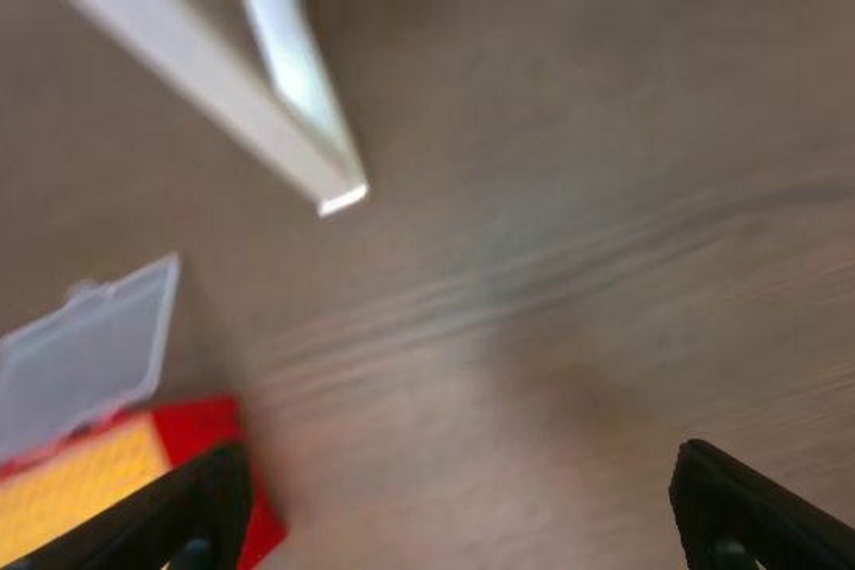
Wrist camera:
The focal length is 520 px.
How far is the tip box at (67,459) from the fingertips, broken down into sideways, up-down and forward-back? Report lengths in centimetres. Head 17.6 cm left, 10.1 cm down and 8.8 cm forward.
